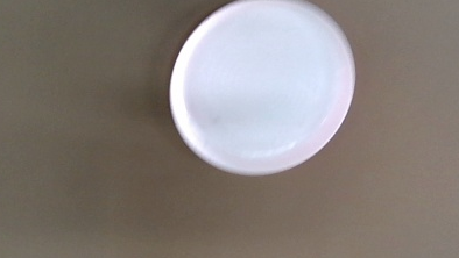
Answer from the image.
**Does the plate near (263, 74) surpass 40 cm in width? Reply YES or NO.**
NO

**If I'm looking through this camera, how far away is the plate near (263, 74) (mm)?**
459 mm

